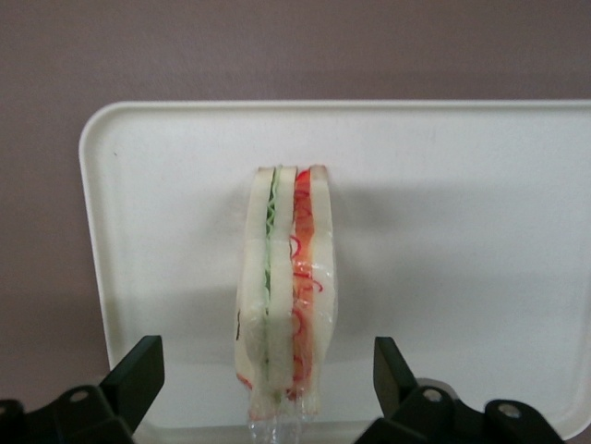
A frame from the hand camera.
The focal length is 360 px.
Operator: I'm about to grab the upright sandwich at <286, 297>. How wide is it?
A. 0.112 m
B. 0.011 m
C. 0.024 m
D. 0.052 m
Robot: D
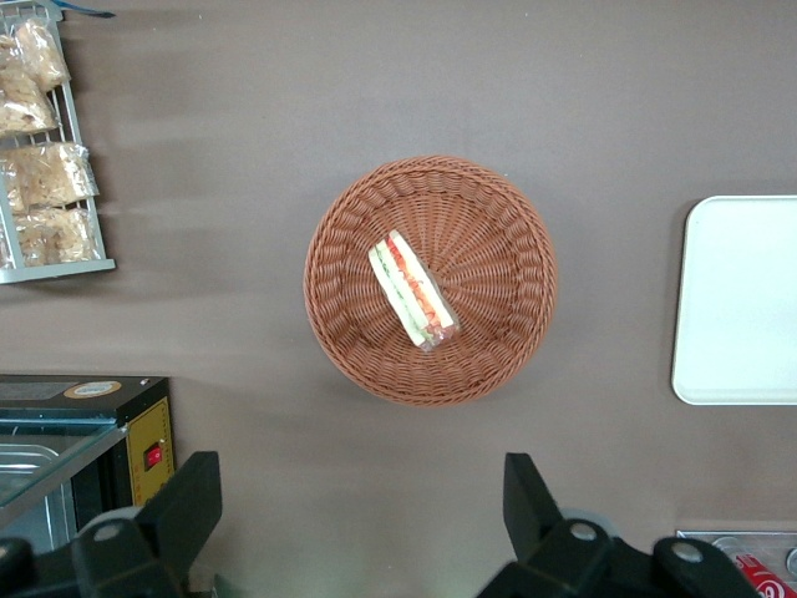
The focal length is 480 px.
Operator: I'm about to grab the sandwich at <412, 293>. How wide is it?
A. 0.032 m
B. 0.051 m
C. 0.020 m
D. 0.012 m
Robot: B
